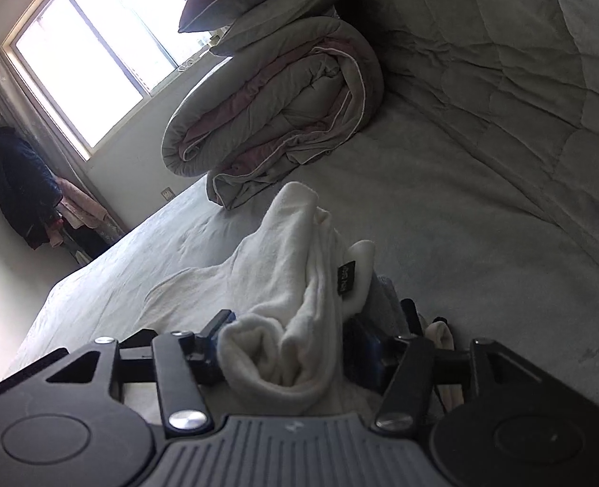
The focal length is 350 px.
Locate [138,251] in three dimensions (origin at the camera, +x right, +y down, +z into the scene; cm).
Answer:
(-59.1, 3.3, 120.7)

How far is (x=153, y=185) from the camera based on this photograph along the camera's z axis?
244.7cm

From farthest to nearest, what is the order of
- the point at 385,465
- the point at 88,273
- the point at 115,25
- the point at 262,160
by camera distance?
1. the point at 115,25
2. the point at 88,273
3. the point at 262,160
4. the point at 385,465

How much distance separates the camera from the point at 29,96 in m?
1.957

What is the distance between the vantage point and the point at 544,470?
0.040 m

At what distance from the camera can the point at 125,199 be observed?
248.8cm

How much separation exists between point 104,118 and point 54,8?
1.069m

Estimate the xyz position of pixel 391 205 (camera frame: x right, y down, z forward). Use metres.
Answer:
(0.131, -0.054, 0.488)

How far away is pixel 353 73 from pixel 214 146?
335 millimetres

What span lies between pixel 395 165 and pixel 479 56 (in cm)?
23.5

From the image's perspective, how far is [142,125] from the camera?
223.8cm

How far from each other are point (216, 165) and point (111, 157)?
204.3 cm

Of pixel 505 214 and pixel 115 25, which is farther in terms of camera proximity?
pixel 115 25

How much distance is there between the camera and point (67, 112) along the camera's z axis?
2218 mm

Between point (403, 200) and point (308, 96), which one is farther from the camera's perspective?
point (308, 96)

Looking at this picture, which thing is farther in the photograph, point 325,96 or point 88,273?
point 88,273

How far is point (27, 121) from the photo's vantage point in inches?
77.94

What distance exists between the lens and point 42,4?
1678 mm

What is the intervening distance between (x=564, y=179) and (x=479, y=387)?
0.305 metres

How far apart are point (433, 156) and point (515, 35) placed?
24.8 cm

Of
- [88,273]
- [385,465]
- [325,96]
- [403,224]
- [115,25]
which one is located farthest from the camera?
[115,25]

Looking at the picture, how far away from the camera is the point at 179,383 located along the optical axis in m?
0.073

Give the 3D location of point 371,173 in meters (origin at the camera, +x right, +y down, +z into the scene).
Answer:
(0.125, -0.120, 0.596)
